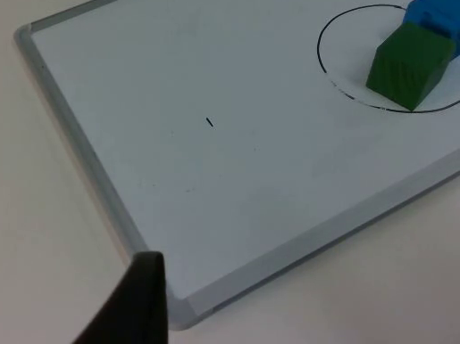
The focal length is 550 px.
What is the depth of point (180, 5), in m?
0.621
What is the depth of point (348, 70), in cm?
53.3
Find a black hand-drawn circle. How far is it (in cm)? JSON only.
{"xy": [373, 5], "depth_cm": 59.2}
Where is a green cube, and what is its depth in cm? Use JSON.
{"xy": [411, 61], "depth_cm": 46.5}
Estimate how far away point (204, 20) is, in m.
0.599
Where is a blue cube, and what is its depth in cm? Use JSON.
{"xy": [435, 12], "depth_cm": 49.8}
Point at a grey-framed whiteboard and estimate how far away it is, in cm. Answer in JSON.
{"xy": [222, 143], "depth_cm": 48.8}
